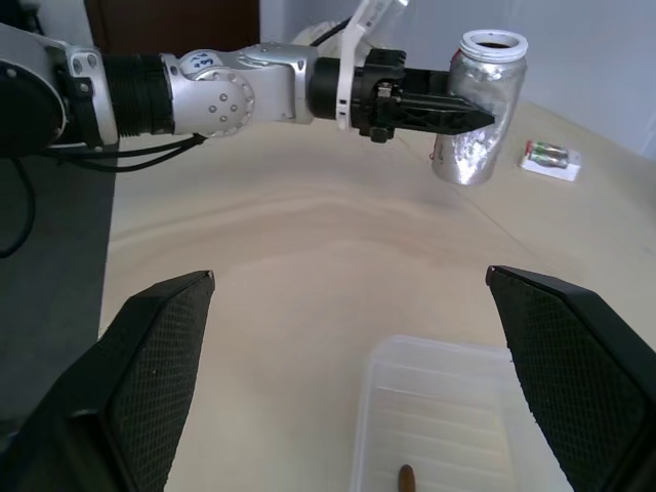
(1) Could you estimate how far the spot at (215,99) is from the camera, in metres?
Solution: roughly 0.294 m
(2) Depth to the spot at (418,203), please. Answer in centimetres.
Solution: roughly 47.4 cm
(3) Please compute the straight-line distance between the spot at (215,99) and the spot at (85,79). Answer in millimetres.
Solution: roughly 83 mm
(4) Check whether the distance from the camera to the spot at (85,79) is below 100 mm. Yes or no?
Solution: no
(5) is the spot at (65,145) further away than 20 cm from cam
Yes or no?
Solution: yes
